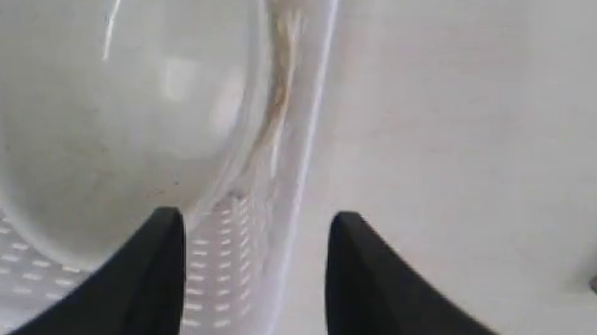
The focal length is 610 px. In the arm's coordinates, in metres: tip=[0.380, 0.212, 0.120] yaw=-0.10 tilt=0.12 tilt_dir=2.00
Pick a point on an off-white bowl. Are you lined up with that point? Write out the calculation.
Off-white bowl: pixel (121, 53)
Spot straight below the gripper: (257, 104)
Gap right in the picture ~ -0.052 m
Gap up in the picture ~ 0.020 m
Picture right, in the arm's axes = (cos(yaw), sin(yaw)) = (cos(-0.10), sin(-0.10)) = (0.995, -0.100)
Picture up, in the arm's axes = (-sin(yaw), cos(yaw)) = (0.100, 0.995)
Move = gap right * picture right + gap up * picture up = -0.052 * (0.995, -0.100) + 0.020 * (0.100, 0.995) = (-0.050, 0.025) m
New position = tip + move = (0.380, 0.212) + (-0.050, 0.025) = (0.330, 0.237) m
Length of the move = sqrt((-0.050)**2 + 0.025**2) = 0.056 m
Lined up (within 0.02 m)? 0.056 >= 0.02, so no
